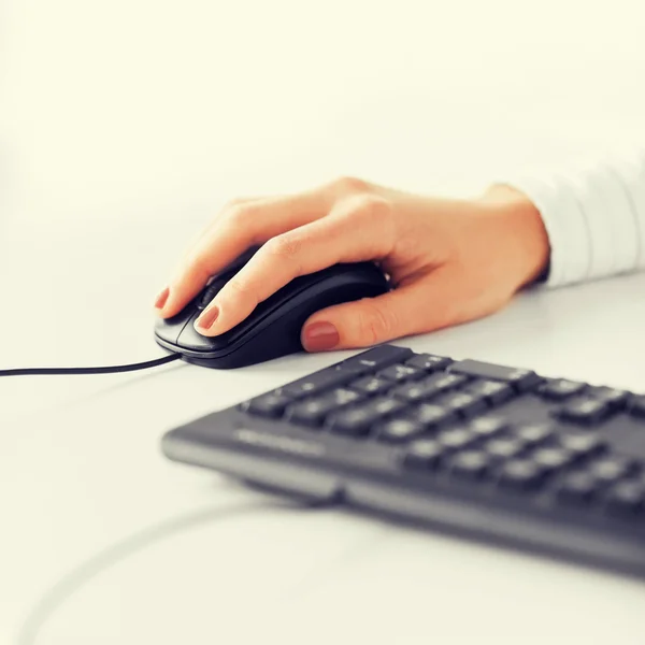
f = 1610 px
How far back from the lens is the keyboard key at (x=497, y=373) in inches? 23.8
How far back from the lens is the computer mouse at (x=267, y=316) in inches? 28.0
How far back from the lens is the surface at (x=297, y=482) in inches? 21.6
